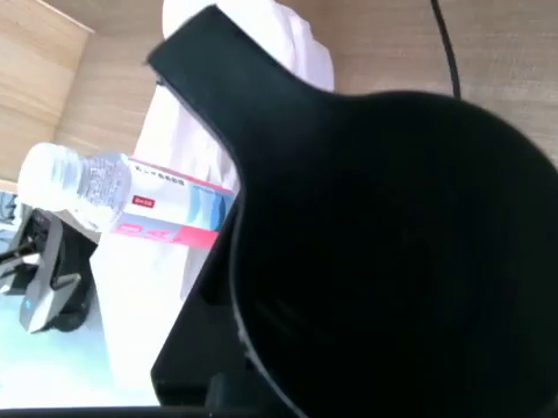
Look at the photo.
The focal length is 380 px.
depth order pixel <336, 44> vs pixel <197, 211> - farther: Pixel <336, 44>.
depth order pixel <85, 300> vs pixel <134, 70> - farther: Pixel <85, 300>.
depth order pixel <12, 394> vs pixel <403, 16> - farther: Pixel <12, 394>.
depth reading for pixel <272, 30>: 29.5 cm.
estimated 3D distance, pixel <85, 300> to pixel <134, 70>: 144.9 cm.
